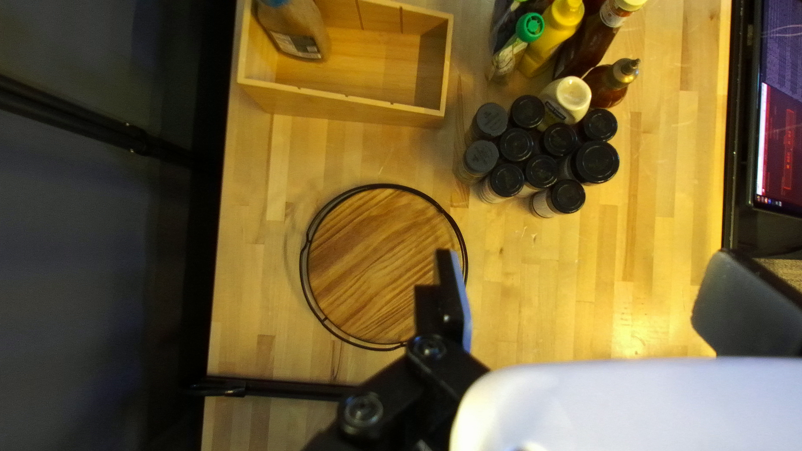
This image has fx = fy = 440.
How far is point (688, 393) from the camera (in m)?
0.074
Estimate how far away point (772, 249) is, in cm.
79.4
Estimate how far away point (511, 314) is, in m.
0.667
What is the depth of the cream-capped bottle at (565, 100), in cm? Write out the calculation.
True size ~ 5.9 cm
Edges: (561, 78), (570, 124)
Size in the image = sqrt((570 - 561)**2 + (124 - 78)**2) = 47 px
Depth = focal length * true size / size in the image = 440 * 5.9 / 47 = 55.2 cm
